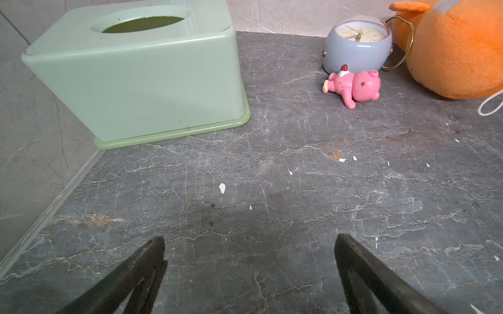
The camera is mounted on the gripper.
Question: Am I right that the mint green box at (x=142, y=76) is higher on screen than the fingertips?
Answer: Yes.

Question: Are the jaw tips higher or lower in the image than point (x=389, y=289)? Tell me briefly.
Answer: In the image, the jaw tips appear higher than point (x=389, y=289).

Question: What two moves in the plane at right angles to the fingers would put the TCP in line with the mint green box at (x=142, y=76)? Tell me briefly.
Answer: Jog 10.2 centimetres left and 7.2 centimetres up.

